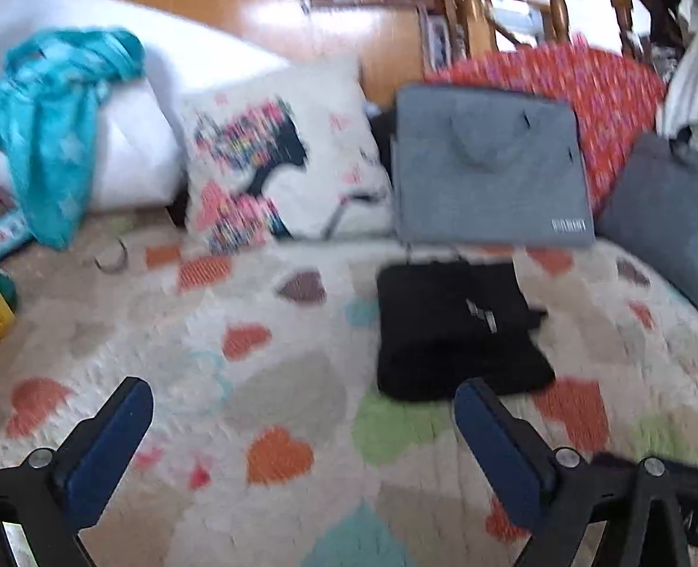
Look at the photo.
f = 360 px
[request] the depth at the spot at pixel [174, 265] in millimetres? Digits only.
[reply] 525
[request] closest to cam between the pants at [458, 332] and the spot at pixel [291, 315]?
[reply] pants at [458, 332]
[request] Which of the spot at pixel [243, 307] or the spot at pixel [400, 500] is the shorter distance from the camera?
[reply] spot at pixel [400, 500]
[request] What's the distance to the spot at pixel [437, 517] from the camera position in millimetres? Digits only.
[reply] 210
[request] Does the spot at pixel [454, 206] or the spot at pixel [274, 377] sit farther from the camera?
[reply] spot at pixel [454, 206]
